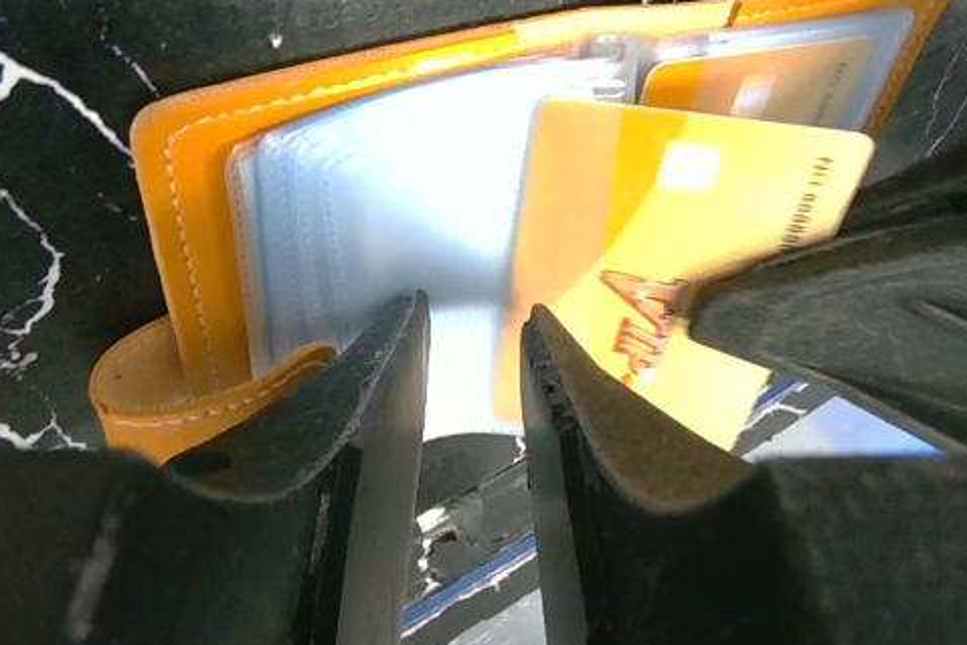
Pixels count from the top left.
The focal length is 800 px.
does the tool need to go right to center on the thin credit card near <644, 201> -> yes
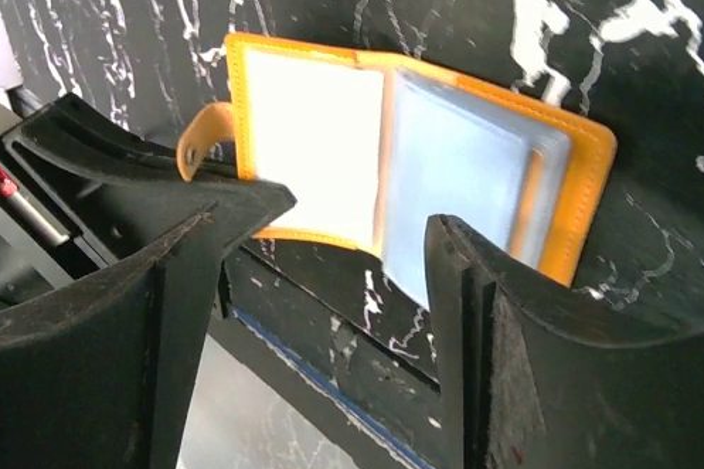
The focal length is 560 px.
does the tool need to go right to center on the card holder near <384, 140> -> yes
